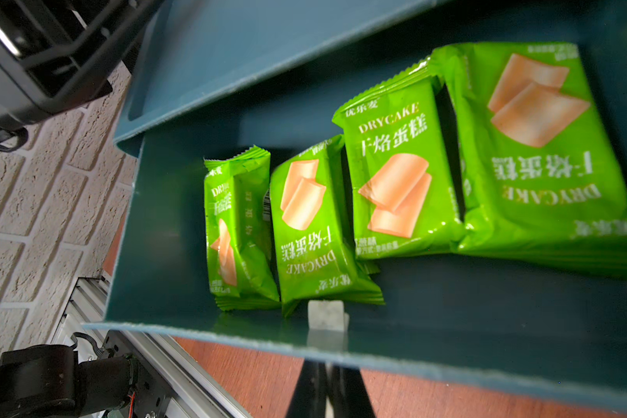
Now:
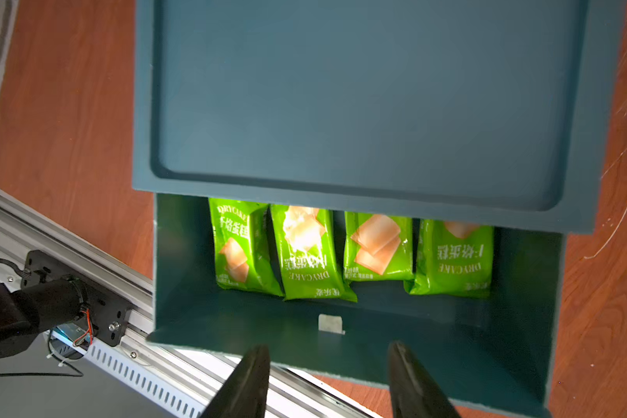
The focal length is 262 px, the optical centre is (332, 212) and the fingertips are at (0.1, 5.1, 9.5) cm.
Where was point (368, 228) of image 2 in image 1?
[383, 178]
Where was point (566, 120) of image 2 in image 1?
out of view
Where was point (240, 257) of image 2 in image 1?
[225, 240]
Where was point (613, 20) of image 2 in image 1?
out of view
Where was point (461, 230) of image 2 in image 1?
[534, 132]
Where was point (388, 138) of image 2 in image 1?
out of view
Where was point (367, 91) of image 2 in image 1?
out of view
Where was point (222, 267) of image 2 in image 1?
[215, 270]
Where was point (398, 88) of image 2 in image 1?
out of view
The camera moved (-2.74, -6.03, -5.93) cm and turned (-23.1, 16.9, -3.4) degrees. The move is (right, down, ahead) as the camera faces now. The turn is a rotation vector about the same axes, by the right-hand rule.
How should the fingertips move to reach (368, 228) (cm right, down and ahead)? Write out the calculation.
In image 1: (383, 178)
Lens distortion: small
With the camera's turn undone = (383, 178) rotated by (23.1, -16.9, 3.4) degrees = (311, 60)
Shift in y = 60 - 228 = -168 px
Pixels from centre = 60 - 212 = -152 px
Depth = (focal length * move down - pixels from centre * move ahead) / shift = (262 * (-6.03) - (-152) * (-5.93)) / (-168) = (-1579.86 - 901.36) / (-168) = -2481.22 / (-168) = 14.8 cm
Right of the camera = (x - centre x) * depth / focal length = (368 - 332) * 14.8 / 262 = 2.0 cm
Down from the camera = (y - centre y) * depth / focal length = (228 - 212) * 14.8 / 262 = 0.9 cm
From the fingertips = (right, down, depth) - fingertips = (2.0, 0.9, 14.8) - (0.1, 5.1, 9.5) = (1.9, -4.2, 5.3) cm
Between the fingers? no
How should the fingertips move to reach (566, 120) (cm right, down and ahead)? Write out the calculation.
In image 1: out of view, so can't triangulate
Depth by eye: about 8.9 cm
Right of the camera: about 8.0 cm
Down from the camera: about -2.9 cm
From the fingertips = (right, down, depth) - fingertips = (8.0, -2.9, 8.9) - (0.1, 5.1, 9.5) = (7.9, -8.0, -0.6) cm
Between the fingers? no
